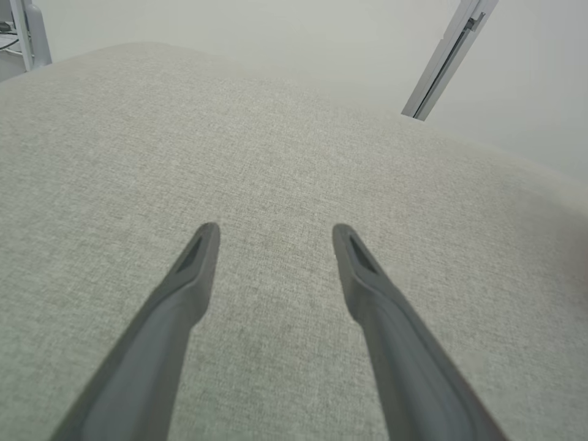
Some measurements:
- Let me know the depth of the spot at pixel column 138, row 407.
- 2.2 inches.
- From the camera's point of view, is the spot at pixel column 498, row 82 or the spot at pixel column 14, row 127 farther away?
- The spot at pixel column 498, row 82.
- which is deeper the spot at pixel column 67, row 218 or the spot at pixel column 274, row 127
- The spot at pixel column 274, row 127.
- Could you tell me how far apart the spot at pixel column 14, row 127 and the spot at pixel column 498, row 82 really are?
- 32.0 inches.
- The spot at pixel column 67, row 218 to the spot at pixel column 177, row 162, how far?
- 3.0 inches.
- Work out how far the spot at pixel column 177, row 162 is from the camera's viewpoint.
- 8.2 inches.
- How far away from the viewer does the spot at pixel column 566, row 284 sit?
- 8.6 inches.
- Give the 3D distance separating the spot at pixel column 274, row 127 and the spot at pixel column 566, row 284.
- 10.2 inches.
